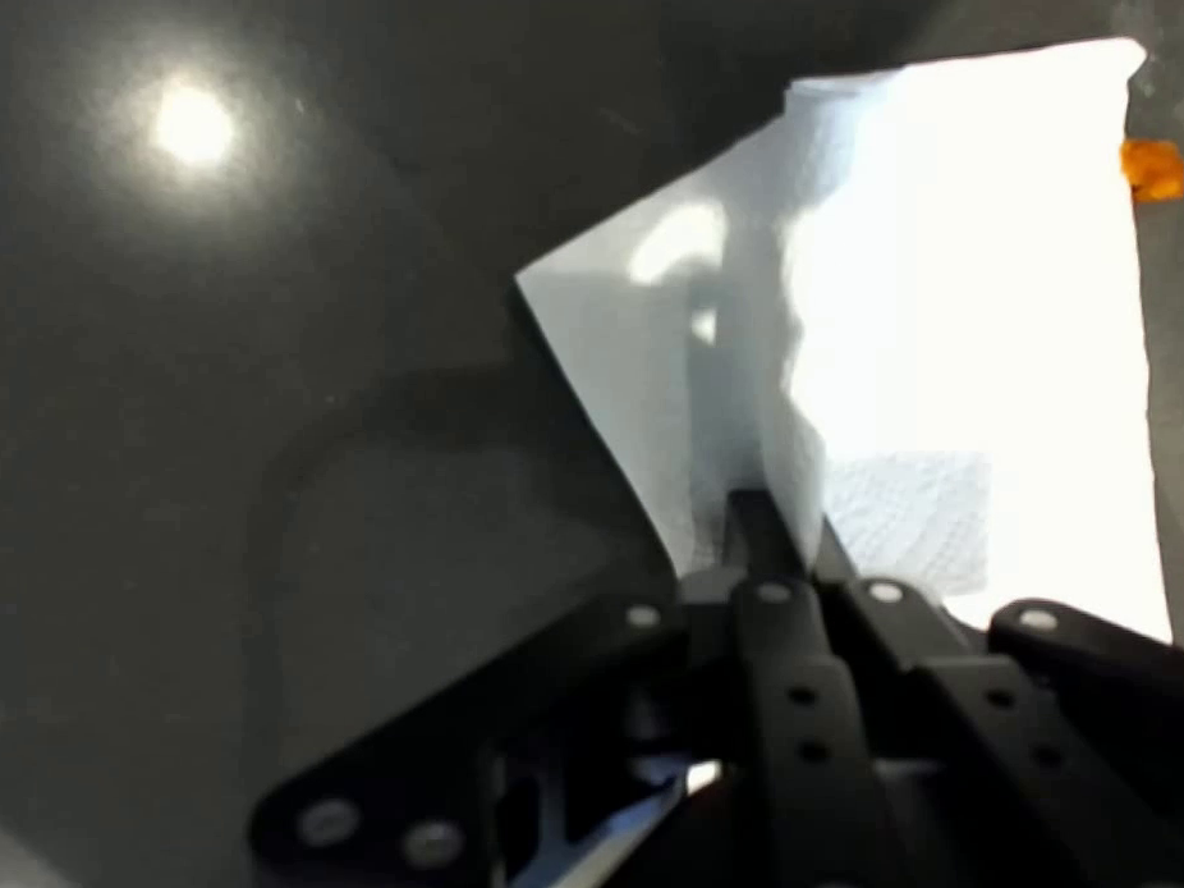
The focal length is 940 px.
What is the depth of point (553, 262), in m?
0.158
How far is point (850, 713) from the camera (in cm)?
9.6
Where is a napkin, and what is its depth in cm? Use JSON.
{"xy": [1019, 307], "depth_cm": 16.3}
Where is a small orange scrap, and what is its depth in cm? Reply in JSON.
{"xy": [1159, 173], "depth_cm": 16.7}
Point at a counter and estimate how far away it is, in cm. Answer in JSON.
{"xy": [113, 538], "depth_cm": 16.0}
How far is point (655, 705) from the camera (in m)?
0.119
